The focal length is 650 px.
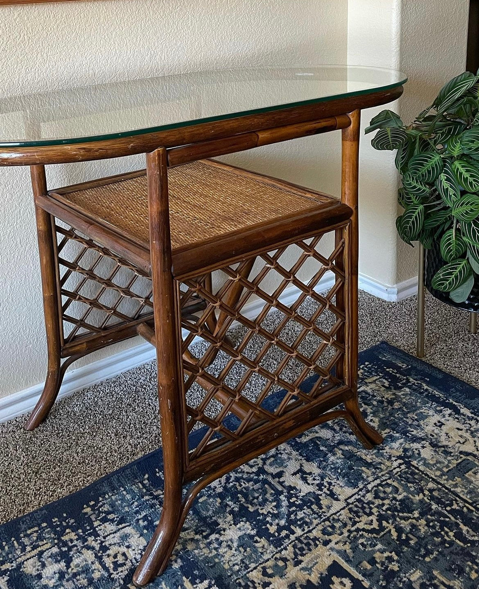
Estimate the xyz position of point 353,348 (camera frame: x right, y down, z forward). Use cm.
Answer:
(23, 11, 133)

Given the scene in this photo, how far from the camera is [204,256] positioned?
1064mm

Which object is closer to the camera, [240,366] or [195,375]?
[195,375]

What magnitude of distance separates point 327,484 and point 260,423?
0.22m

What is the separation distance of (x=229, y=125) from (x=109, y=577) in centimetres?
81

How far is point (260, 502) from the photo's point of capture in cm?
131

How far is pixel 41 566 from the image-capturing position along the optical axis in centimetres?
118

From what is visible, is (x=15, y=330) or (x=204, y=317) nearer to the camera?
(x=204, y=317)

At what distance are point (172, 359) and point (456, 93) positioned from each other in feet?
2.93

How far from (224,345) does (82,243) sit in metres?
0.48

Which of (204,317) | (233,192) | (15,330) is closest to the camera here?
(204,317)

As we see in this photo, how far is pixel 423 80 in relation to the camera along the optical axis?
1.88 metres

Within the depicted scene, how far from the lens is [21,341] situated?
1612mm

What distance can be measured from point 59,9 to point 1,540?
1.10 metres

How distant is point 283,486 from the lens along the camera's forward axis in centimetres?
135

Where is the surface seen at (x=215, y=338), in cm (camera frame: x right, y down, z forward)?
(-4, 8, 114)

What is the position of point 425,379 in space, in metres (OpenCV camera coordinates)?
(0.48, 0.22, 1.68)

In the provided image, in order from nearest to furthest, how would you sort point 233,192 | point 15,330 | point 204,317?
point 204,317 → point 233,192 → point 15,330

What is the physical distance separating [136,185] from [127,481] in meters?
0.63

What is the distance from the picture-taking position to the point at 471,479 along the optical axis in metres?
1.35

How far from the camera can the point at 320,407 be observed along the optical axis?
4.33 ft

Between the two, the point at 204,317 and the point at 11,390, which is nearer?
the point at 204,317

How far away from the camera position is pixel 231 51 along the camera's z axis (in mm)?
1689
